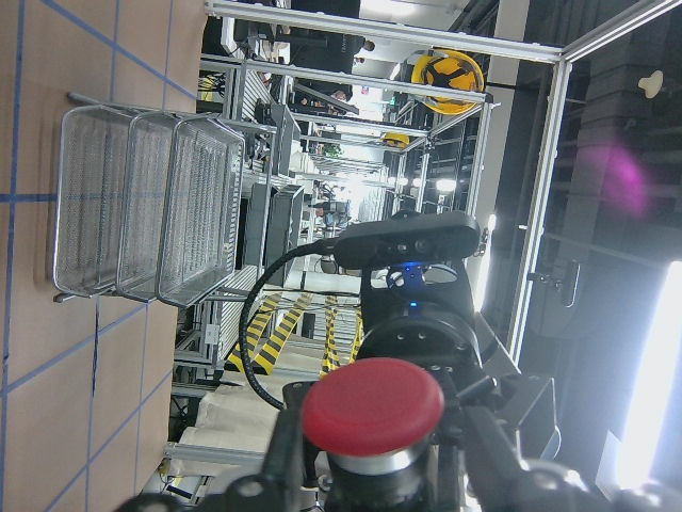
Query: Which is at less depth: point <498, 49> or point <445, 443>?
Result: Between point <498, 49> and point <445, 443>, the one that comes first in depth is point <445, 443>.
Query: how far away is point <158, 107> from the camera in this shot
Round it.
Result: Measured from the camera, point <158, 107> is 100 cm away.
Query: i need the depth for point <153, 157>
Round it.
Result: The camera depth at point <153, 157> is 73 cm.
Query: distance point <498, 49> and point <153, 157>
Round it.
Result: Measured in 3D, the distance from point <498, 49> to point <153, 157> is 93 cm.
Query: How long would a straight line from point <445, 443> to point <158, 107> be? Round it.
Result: Point <445, 443> and point <158, 107> are 99 cm apart.
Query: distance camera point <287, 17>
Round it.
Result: From the viewpoint of this photo, point <287, 17> is 121 cm away.
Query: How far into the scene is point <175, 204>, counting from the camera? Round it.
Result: The camera depth at point <175, 204> is 68 cm.
